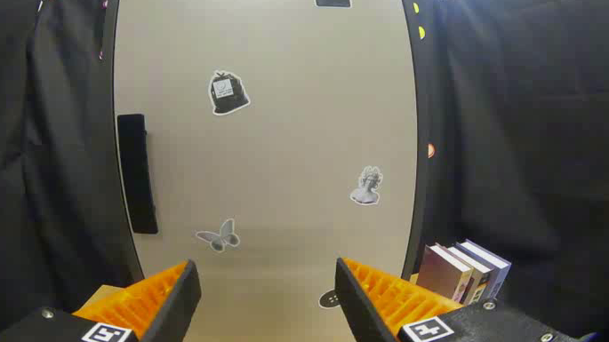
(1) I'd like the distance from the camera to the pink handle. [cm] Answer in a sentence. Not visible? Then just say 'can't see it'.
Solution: can't see it
(2) what is distance of the butterfly to the camera
[cm] Answer in a sentence. Not visible? Then just say 'can't see it'.
Solution: The distance from the camera to the butterfly is 31.3 centimeters.
(3) Locate a dark vertical handle and estimate the distance from the camera (cm). Not visible? Then just say 'can't see it'.
Solution: [137, 172], 26.2 centimeters
